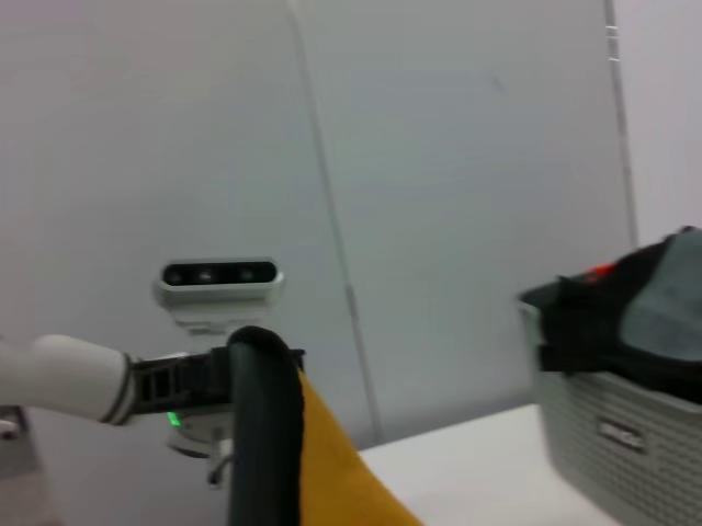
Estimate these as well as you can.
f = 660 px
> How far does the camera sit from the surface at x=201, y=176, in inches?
around 30.7 inches
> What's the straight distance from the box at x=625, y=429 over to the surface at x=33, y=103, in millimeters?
around 672 millimeters
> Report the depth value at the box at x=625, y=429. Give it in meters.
around 0.552 meters
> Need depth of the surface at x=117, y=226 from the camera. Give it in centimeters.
around 77.1 centimeters
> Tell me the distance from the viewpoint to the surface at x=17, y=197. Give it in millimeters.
around 741 millimeters
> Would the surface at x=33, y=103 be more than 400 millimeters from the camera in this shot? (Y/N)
Y
